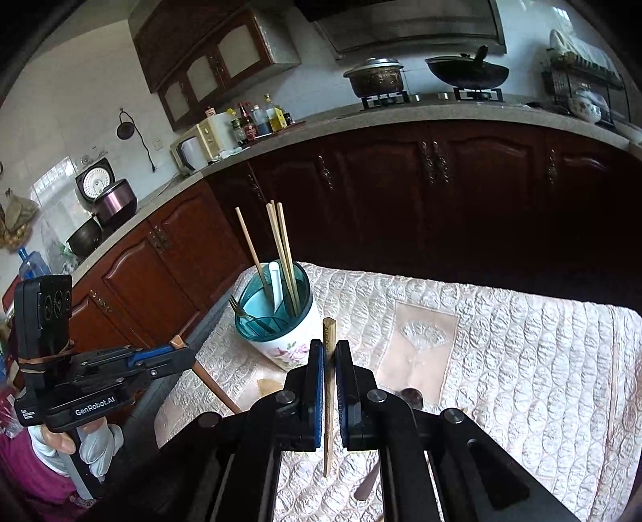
**Question:** how far away is the spot at (240, 336) from the camera in this shot
Use a full sentence.
**Answer:** By my estimate, the spot at (240, 336) is 46.4 cm from the camera.

**Question:** the depth at the spot at (220, 169)? Use a full sentence.
**Answer:** The spot at (220, 169) is at a depth of 110.5 cm.

**Question:** Out of the spot at (163, 157) and the spot at (439, 182), which one is the farther away? Use a full sentence.
**Answer:** In terms of distance to the camera, between the spot at (163, 157) and the spot at (439, 182) the larger belongs to the spot at (163, 157).

**Question:** What's the range from the camera to the spot at (216, 427)? Use a full sentence.
**Answer:** The camera sees the spot at (216, 427) at a depth of 6.1 cm.

**Question:** depth from camera for the spot at (244, 291)
Use a full sentence.
**Answer:** Along the camera's viewing axis, the spot at (244, 291) is 36.5 cm out.

**Question:** I want to know how far the spot at (167, 381) is from the camera. Use a full sentence.
**Answer:** From the viewpoint of this photo, the spot at (167, 381) is 111.6 cm away.

**Question:** I'd like to know the distance between the spot at (439, 182) and the spot at (216, 427). Use a full sentence.
**Answer:** The distance from the spot at (439, 182) to the spot at (216, 427) is 87.6 cm.

